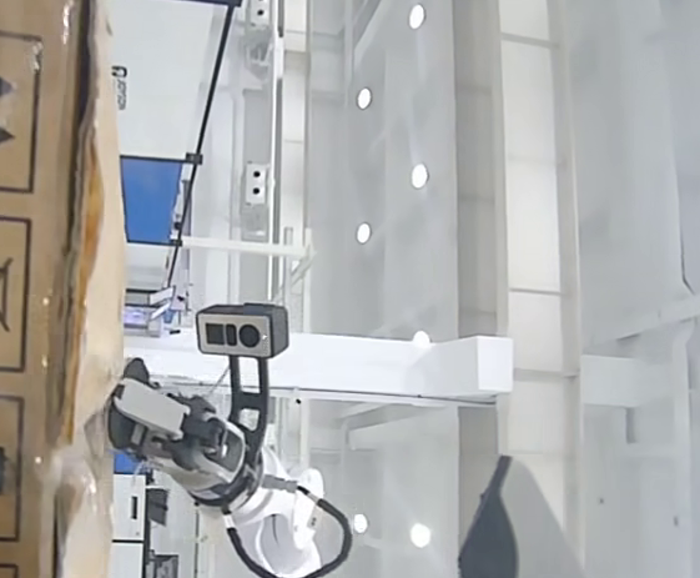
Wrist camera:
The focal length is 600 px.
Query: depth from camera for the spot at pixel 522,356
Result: about 558.7 centimeters
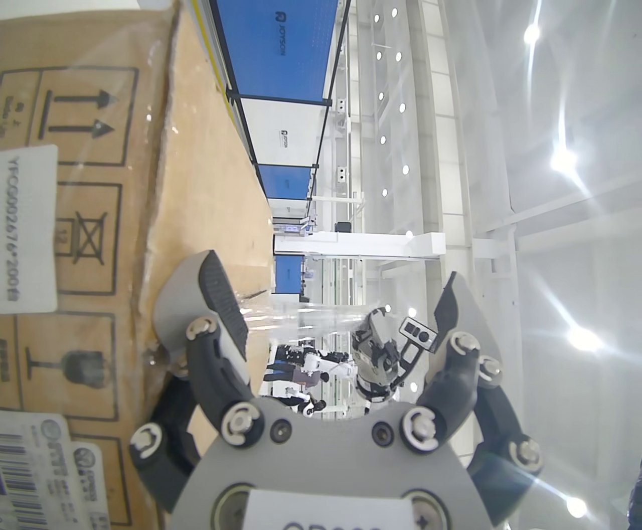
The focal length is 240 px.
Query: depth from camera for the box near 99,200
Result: about 6.8 centimeters
